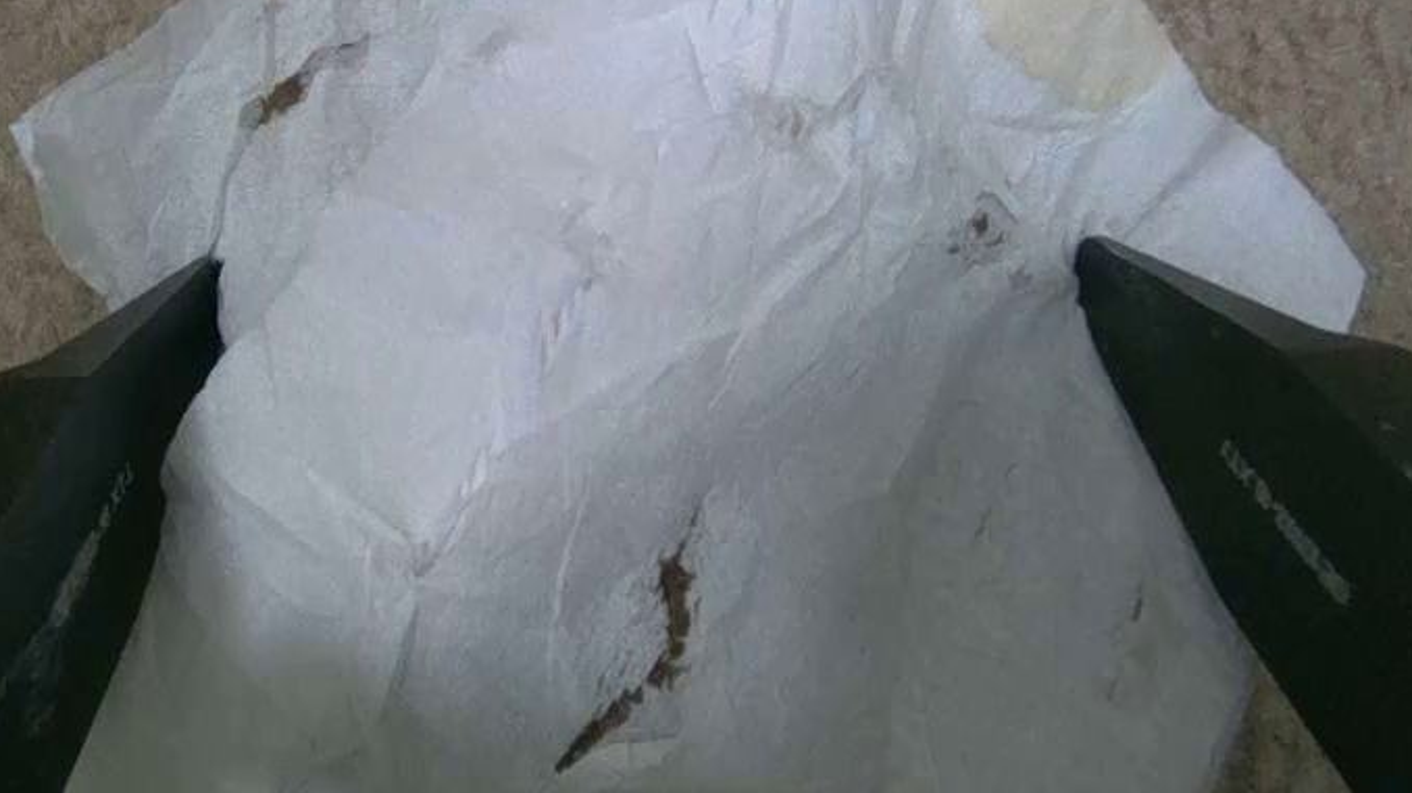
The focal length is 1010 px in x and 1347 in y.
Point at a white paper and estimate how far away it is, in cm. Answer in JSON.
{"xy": [673, 544], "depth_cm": 9.8}
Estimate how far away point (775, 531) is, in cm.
9.9
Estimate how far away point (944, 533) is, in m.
0.10
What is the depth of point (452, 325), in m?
0.10
